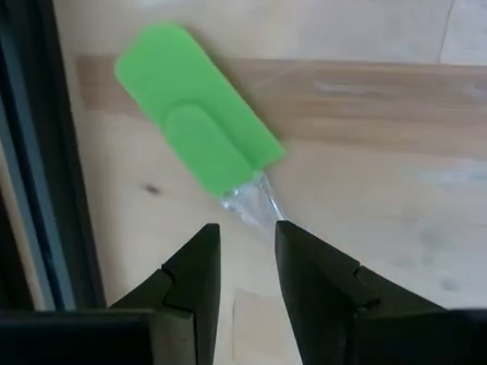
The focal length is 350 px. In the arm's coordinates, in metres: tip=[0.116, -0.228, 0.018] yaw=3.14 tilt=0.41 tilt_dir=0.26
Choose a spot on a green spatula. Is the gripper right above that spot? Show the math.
Green spatula: at (198, 125)
Going straight down, the gripper lands at: (270, 188)
Gap right in the picture ≈ -0.030 m
Gap up in the picture ≈ 0.021 m
Picture right, in the arm's axes = (cos(yaw), sin(yaw)) = (cos(3.14), sin(3.14)) = (-1.000, 0.002)
Picture up, in the arm's axes = (-sin(yaw), cos(yaw)) = (-0.002, -1.000)
Move = gap right × picture right + gap up × picture up = -0.030 × (-1.000, 0.002) + 0.021 × (-0.002, -1.000) = (0.030, -0.021) m
Goal = tip + move = (0.116, -0.228) + (0.030, -0.021) = (0.146, -0.249) m
Length of the move = √(0.030² + (-0.021)²) = 0.037 m
Lined up (within 0.02 m)? 0.037 ≥ 0.02, so no
